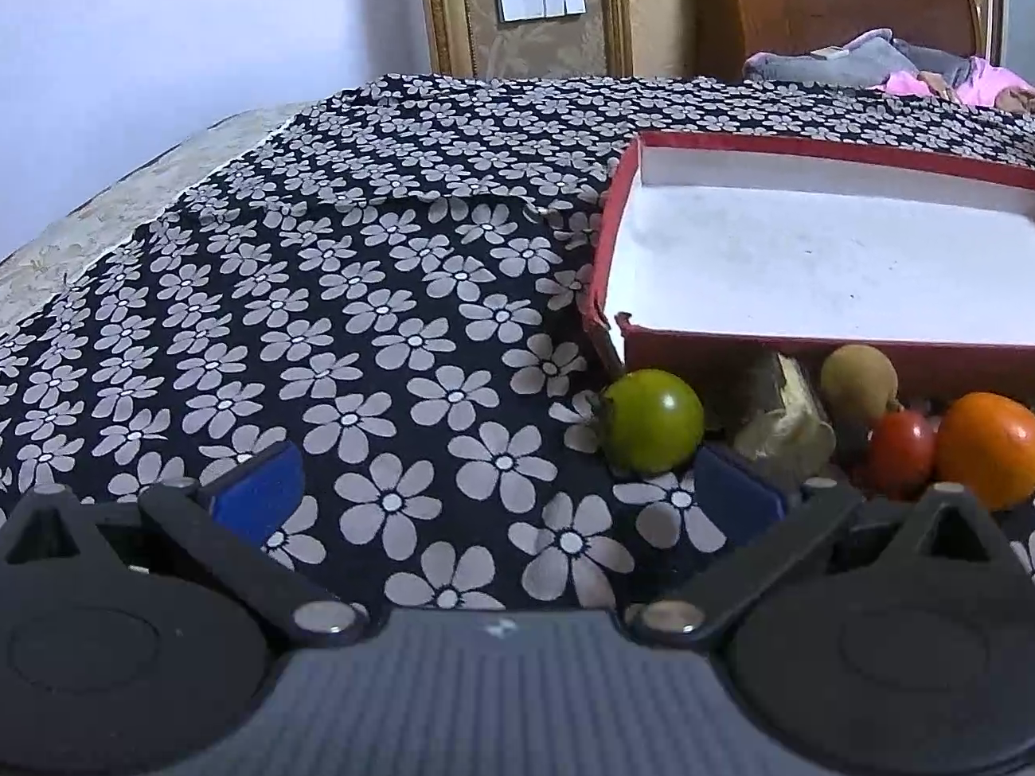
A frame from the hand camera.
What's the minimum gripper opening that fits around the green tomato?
0.033 metres
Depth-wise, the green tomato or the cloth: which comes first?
The green tomato
